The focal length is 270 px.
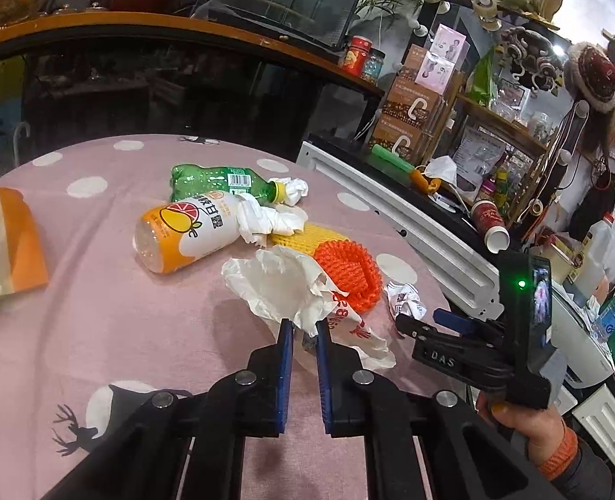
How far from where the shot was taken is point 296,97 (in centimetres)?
123.0

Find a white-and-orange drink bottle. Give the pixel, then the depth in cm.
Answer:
[189, 235], 22.1 cm

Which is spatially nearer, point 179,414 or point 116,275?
point 179,414

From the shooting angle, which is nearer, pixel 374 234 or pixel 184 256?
pixel 184 256

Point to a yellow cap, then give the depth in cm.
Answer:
(279, 192), 37.8 cm

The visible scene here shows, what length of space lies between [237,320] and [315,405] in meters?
0.099

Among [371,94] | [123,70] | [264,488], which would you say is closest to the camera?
[264,488]

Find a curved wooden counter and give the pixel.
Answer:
(171, 27)

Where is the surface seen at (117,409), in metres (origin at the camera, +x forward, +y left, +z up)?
(0.123, 0.127, -0.105)

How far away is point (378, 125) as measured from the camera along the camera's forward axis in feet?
3.106

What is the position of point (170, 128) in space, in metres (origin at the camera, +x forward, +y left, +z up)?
(1.319, 0.794, 0.712)

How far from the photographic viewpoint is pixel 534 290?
136 millimetres

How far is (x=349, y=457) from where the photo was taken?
6.02 inches

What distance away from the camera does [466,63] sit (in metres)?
0.740

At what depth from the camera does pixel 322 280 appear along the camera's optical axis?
156 millimetres

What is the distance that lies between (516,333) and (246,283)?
0.188m

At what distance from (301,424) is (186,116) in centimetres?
156.1

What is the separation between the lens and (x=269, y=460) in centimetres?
13.8

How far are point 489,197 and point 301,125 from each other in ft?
3.248

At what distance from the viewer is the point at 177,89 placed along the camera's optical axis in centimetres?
139.7
